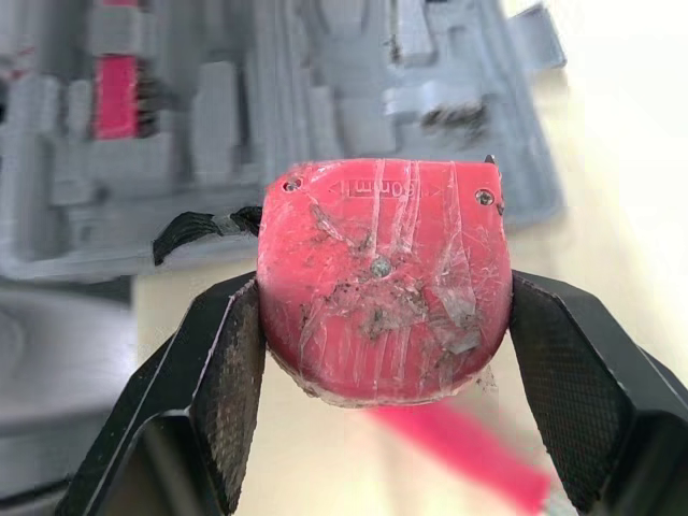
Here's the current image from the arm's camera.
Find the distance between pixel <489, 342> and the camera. around 8.6 cm
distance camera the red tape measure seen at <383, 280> around 8.7 cm
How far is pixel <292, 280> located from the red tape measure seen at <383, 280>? around 1.9 cm
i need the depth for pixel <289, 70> around 20.5 cm
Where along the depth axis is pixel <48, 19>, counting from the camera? around 20.2 cm
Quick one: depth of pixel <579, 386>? around 6.6 cm
